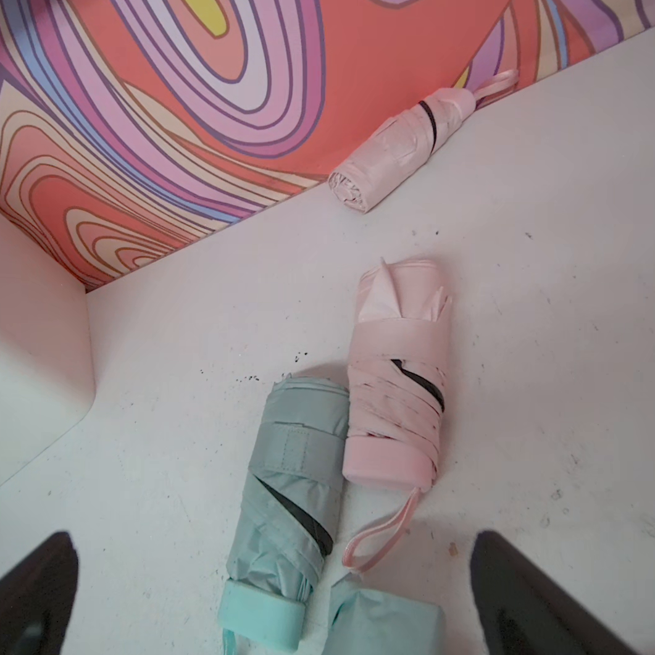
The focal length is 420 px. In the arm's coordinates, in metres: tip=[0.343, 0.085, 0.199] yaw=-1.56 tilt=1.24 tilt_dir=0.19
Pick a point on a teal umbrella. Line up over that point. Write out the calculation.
Teal umbrella: pixel (287, 527)
Spot straight below the gripper: (416, 636)
Gap right in the image ≈ -0.073 m
Gap up in the image ≈ 0.058 m
Image right, in the arm's axes = (cos(yaw), sin(yaw)) = (cos(-1.56), sin(-1.56)) = (0.011, -1.000)
Image up, in the arm's axes = (-sin(yaw), cos(yaw)) = (1.000, 0.011)
Move = gap right · image right + gap up · image up = -0.073 · (0.011, -1.000) + 0.058 · (1.000, 0.011) = (0.057, 0.074) m
Target = tip + move = (0.343, 0.085) + (0.057, 0.074) = (0.400, 0.159) m
Length of the move = √(0.057² + 0.074²) = 0.093 m
Already lined up (within 0.02 m)? 0.093 ≥ 0.02, so no
